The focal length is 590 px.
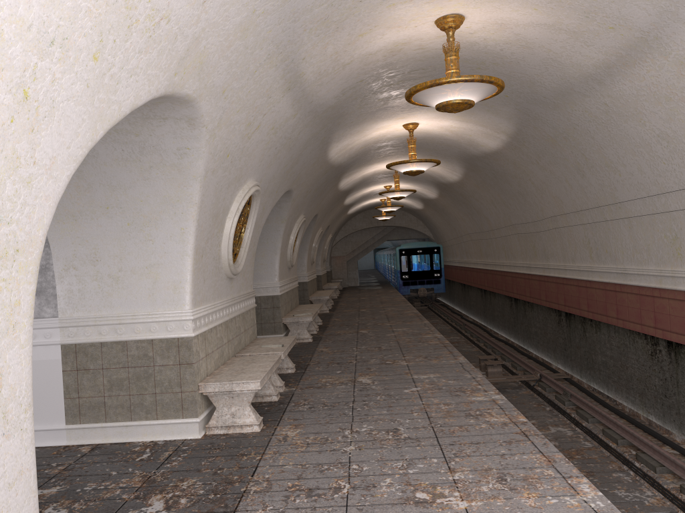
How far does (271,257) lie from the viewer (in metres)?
11.7

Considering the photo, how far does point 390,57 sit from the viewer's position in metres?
6.94

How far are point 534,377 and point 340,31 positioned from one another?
8.41m

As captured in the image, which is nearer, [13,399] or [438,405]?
[13,399]

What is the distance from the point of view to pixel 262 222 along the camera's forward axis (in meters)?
8.97

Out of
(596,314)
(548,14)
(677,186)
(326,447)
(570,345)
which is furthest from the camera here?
(570,345)

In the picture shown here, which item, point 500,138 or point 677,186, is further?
point 500,138

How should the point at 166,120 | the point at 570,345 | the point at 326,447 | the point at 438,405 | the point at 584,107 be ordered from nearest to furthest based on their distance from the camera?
the point at 166,120 → the point at 326,447 → the point at 438,405 → the point at 584,107 → the point at 570,345

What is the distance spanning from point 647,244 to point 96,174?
6.95 meters

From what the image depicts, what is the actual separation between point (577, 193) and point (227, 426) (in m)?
6.98

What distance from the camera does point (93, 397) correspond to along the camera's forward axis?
571cm

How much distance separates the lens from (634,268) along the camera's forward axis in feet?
27.9

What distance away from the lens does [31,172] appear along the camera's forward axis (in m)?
2.76

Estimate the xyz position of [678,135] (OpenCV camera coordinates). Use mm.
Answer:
(3604, -1302, 6361)

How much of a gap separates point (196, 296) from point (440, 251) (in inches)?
877

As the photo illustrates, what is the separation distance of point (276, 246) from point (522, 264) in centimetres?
638

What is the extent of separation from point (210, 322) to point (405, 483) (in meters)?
2.96

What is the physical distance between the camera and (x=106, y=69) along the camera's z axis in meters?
3.05

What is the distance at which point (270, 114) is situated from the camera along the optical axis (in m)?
6.21

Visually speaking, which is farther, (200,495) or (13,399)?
(200,495)

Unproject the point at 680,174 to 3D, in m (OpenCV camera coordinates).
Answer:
(3.84, -0.93, 6.74)

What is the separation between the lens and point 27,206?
2.79 meters

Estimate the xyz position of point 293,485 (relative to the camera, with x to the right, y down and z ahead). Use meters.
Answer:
(-0.36, 1.67, 4.32)
